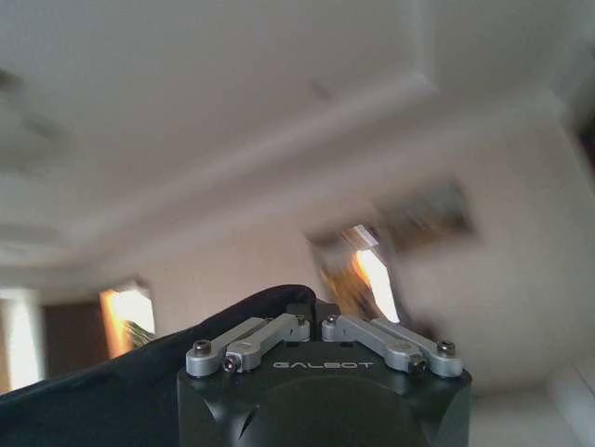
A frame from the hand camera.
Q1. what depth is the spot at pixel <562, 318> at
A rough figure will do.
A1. Approximately 104 in

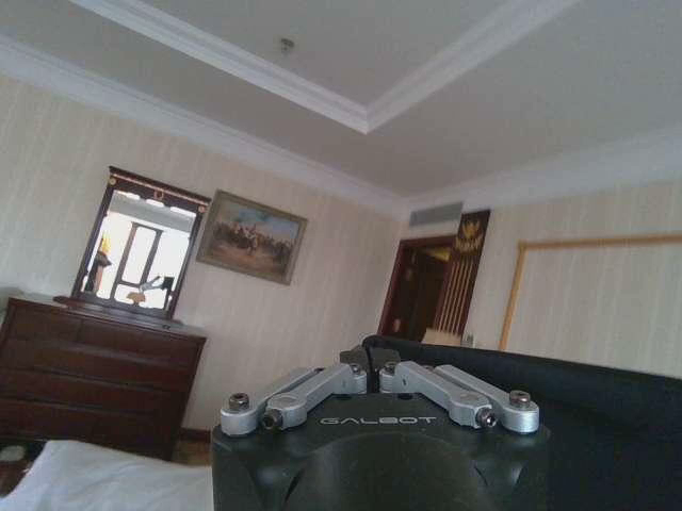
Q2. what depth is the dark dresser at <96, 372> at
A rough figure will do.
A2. Approximately 105 in

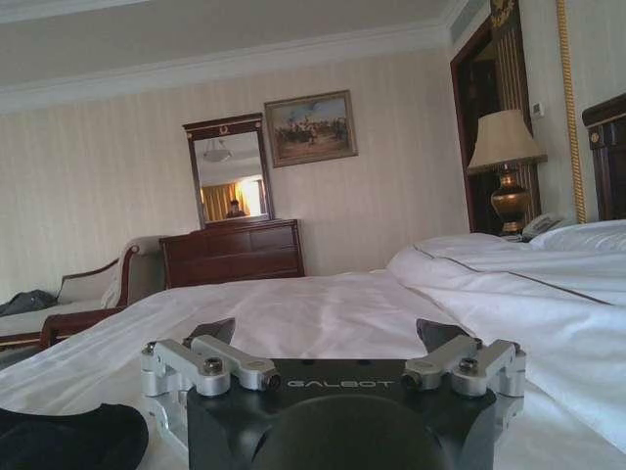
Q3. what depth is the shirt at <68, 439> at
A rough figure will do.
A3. Approximately 15 in

